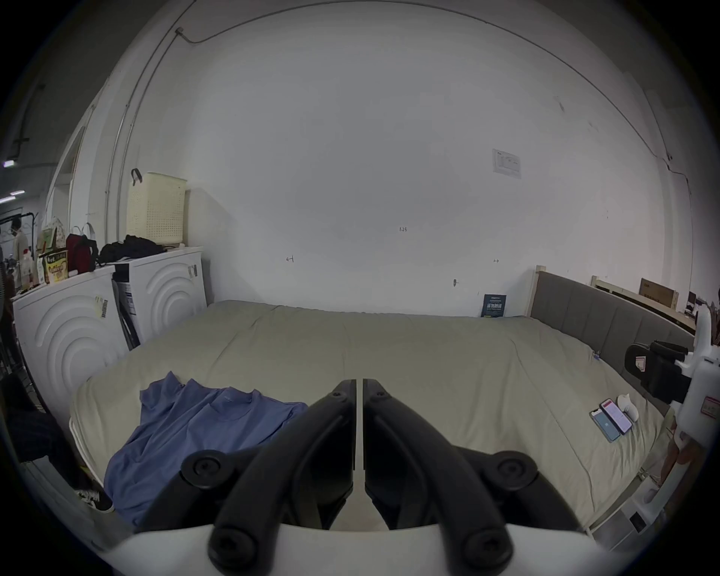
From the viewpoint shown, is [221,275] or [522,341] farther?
[221,275]

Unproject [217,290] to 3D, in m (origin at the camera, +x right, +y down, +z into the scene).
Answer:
(-1.016, 0.012, 1.302)

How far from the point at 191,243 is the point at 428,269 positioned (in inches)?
64.99

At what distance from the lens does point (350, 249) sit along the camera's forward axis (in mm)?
1190

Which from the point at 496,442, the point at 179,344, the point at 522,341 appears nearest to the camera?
the point at 496,442

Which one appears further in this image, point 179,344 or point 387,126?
point 387,126

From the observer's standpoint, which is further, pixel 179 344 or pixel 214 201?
pixel 214 201

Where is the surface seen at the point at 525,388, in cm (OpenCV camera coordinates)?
(53.4, 32.1, 50.2)

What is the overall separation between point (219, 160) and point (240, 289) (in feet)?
3.023

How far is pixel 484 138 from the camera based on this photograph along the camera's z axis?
96.8 centimetres

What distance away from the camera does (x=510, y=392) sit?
499 mm

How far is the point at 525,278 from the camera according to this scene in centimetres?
115.5

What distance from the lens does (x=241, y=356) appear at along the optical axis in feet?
2.114

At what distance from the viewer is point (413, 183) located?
1080 millimetres

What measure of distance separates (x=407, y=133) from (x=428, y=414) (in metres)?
1.338

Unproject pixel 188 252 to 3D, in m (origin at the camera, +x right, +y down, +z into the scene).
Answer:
(-1.019, -0.218, 0.993)

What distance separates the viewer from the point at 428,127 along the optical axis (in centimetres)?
98.4

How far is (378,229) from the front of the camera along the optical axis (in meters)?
1.154

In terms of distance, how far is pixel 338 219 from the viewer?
1153 millimetres

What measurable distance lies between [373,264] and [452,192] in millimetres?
630

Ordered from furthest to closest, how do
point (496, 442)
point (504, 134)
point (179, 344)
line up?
point (504, 134)
point (179, 344)
point (496, 442)

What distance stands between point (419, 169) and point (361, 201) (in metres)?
0.380

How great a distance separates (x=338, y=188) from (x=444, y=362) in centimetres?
101.8
